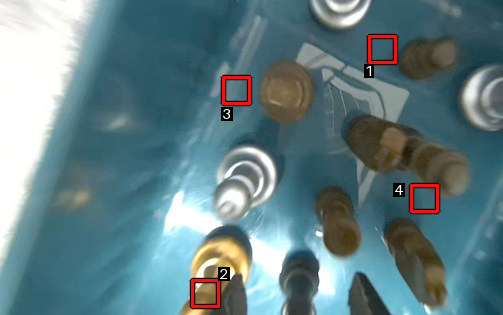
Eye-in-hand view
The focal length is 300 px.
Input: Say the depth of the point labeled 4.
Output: 12.7 cm
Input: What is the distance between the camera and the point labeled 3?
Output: 12.9 cm
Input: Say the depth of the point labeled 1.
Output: 11.7 cm
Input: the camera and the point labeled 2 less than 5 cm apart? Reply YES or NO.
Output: NO
